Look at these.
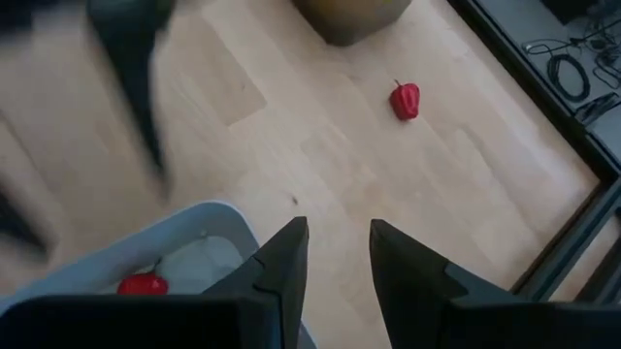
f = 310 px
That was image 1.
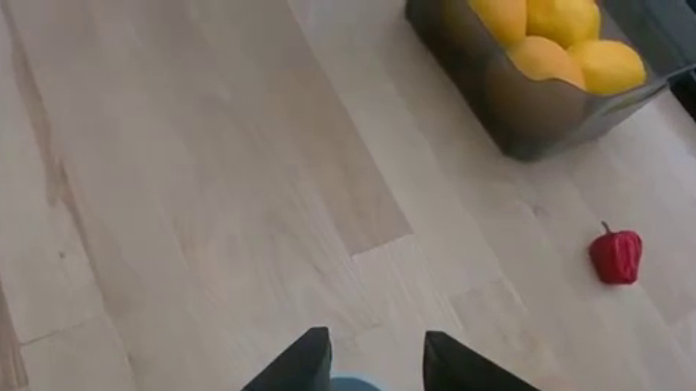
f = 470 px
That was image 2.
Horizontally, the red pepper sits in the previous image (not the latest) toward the right.
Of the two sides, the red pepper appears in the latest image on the right.
